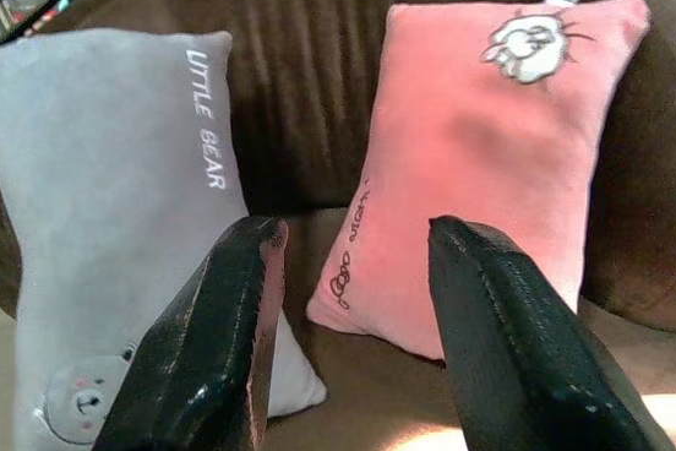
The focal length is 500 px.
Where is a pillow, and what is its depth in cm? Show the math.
Position in the image: (495, 94)
Endpoints: (369, 135), (588, 191)
Size in pixels = sqrt((588 - 369)**2 + (191 - 135)**2) = 226 px
Real size ~ 21.9 cm
Depth = focal length * real size / size in pixels = 500 * 21.9 / 226 = 48.5 cm
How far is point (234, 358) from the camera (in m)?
0.060
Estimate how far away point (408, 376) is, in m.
0.500
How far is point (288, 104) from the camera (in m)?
0.645
